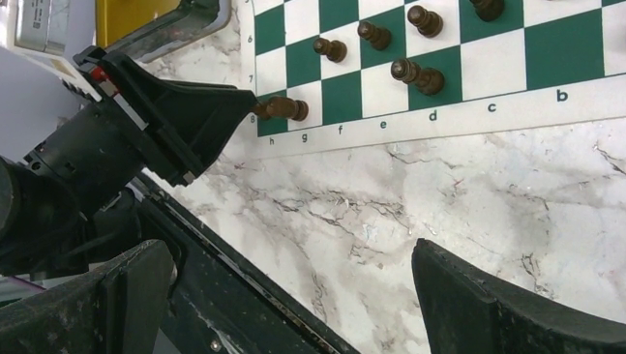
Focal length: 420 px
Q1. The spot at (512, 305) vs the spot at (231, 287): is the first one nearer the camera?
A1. Yep

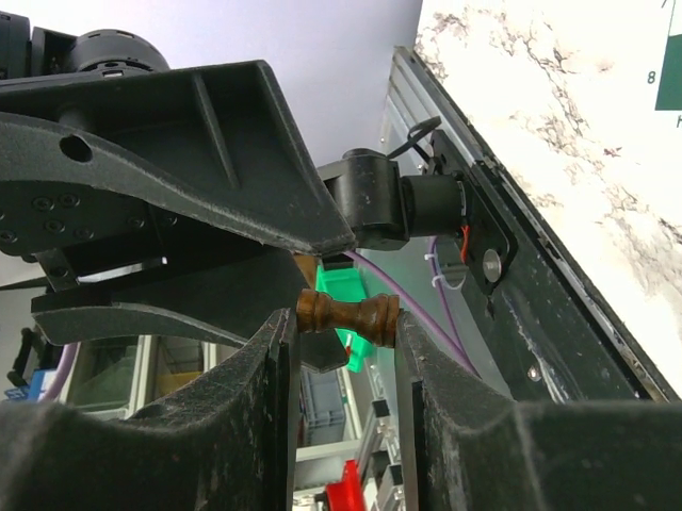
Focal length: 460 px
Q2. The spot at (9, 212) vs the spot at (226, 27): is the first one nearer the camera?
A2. Yep

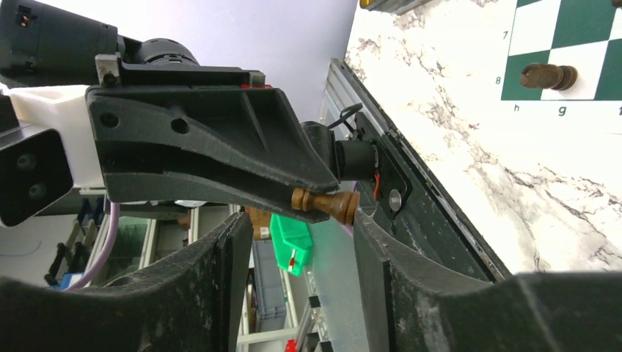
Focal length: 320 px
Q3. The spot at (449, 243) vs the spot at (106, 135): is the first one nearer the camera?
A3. Nope

